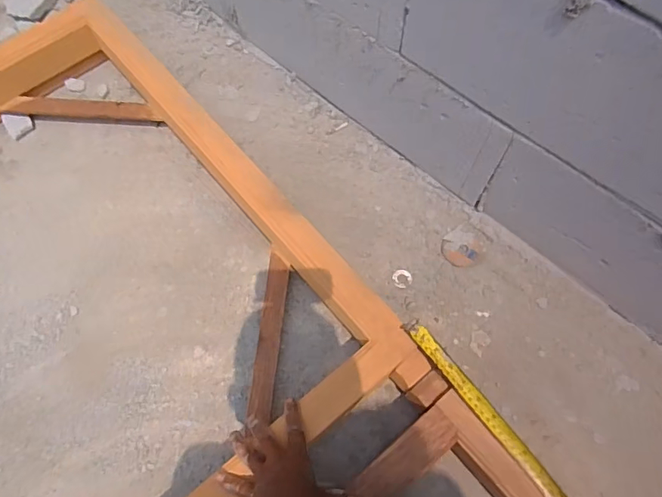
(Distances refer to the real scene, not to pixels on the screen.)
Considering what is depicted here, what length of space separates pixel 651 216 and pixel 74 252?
0.846 m

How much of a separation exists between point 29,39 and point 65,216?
1.172 ft

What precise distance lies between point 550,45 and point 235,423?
629 millimetres

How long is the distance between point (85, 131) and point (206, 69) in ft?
0.875

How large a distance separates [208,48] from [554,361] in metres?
0.873

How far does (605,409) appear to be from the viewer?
69.1 centimetres

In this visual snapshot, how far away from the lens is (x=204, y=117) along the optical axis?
765 mm

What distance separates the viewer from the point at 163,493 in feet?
2.160

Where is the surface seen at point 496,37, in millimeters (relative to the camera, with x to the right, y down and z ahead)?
(192, -246, 562)

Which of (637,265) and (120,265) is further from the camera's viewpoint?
(120,265)

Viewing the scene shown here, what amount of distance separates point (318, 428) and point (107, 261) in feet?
1.502

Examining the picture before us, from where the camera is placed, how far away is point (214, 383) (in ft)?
2.349

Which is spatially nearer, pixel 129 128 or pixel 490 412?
pixel 490 412

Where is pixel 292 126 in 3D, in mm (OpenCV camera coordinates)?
(-73, -231, 902)

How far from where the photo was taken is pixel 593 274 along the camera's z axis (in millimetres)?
730

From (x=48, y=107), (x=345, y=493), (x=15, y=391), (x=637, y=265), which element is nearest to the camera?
(x=345, y=493)

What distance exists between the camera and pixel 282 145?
0.882 m

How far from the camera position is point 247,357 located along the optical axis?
73.6 cm

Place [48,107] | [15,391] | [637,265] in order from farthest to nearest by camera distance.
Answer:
[48,107], [15,391], [637,265]

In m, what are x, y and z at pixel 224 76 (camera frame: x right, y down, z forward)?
(-0.215, -0.347, 0.955)

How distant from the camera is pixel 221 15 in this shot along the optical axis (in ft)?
3.277

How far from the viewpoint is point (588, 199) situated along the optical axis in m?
0.633

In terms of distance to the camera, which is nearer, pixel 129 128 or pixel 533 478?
pixel 533 478
